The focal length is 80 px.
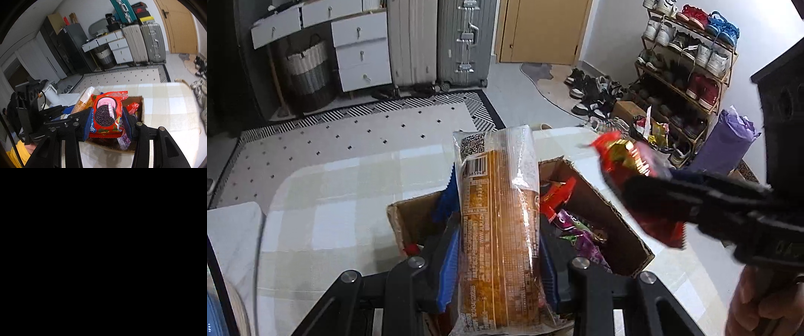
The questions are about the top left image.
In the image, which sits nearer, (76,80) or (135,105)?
(135,105)

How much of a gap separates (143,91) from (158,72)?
1064mm

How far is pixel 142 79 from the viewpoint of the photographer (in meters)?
1.18

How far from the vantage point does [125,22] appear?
1.03 m

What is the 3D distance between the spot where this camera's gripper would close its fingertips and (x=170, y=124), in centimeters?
25.4

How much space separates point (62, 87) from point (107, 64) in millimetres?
1715

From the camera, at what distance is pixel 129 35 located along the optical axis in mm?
1128

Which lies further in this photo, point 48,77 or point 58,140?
point 48,77

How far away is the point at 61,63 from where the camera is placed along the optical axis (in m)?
2.48

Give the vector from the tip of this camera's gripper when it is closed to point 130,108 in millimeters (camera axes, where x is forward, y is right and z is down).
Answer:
(74, 62, 16)

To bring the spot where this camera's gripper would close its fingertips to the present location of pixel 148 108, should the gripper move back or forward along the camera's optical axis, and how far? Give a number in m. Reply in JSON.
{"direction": "forward", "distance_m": 0.161}

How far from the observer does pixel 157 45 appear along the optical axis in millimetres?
1016

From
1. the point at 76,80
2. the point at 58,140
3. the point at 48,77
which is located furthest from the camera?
the point at 48,77

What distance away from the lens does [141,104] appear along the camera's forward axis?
0.23 m

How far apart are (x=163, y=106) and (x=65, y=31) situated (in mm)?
2272

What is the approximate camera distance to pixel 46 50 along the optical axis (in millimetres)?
2213

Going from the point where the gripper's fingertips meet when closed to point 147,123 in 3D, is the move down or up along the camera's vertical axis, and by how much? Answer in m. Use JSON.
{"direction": "down", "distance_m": 0.091}

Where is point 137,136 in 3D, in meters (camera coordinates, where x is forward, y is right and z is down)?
(0.063, 0.029, 0.046)

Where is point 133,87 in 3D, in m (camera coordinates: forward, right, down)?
(0.423, 0.147, -0.012)

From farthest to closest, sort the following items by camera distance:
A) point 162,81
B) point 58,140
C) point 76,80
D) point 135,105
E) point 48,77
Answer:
point 48,77
point 76,80
point 162,81
point 135,105
point 58,140

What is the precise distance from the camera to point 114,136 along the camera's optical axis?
0.310ft

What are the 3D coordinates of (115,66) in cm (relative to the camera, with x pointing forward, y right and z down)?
(187.4, 20.6, -56.0)

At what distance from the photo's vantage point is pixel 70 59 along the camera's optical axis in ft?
7.09

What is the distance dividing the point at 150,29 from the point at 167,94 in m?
1.25

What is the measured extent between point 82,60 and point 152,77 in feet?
5.56

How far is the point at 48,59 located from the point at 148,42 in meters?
3.62
